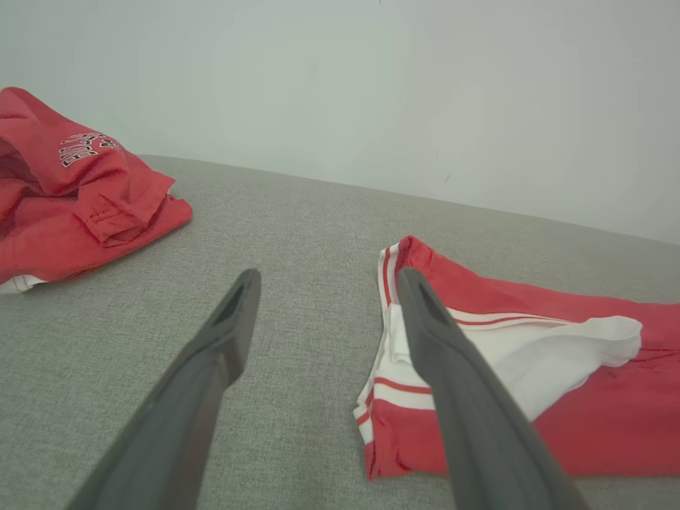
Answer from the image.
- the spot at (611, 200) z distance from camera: 68.2 centimeters
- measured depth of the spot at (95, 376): 19.0 centimeters
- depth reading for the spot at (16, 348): 19.4 centimeters
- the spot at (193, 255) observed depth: 28.3 centimeters
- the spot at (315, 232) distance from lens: 34.3 centimeters
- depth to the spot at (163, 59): 52.9 centimeters
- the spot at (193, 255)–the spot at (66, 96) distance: 49.6 centimeters
